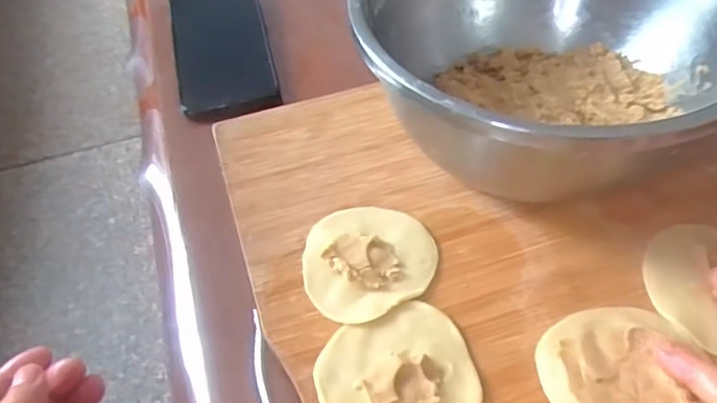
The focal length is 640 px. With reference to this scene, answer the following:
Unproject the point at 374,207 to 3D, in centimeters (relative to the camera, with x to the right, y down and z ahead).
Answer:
(1.0, 0.3, 39.7)

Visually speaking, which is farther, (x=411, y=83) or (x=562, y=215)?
(x=562, y=215)

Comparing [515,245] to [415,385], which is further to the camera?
[515,245]

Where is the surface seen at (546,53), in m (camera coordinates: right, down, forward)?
(0.138, -0.108, 0.472)

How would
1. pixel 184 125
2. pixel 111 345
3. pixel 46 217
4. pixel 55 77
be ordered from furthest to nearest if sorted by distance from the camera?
pixel 55 77 > pixel 46 217 > pixel 111 345 > pixel 184 125

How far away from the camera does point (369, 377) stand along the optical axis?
0.323 meters

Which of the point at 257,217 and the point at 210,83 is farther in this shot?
the point at 210,83

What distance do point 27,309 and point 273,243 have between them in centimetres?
67.7

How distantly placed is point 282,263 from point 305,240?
0.020m

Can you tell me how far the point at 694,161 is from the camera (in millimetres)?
406

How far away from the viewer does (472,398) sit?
317mm

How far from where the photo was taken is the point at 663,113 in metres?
0.421

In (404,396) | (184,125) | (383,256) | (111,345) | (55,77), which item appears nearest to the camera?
(404,396)

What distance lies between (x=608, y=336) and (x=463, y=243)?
9.2 centimetres

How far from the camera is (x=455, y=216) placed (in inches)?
15.40

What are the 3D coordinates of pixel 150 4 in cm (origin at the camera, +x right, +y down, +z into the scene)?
(-19.0, -18.0, 58.0)

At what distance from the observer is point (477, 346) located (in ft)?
1.103

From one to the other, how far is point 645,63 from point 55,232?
0.874m

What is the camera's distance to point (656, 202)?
0.384 metres

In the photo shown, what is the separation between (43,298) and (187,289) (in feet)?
2.028

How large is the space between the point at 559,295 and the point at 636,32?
8.27 inches

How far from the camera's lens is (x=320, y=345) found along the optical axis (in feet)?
1.117

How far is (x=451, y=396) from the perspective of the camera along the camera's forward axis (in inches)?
12.48
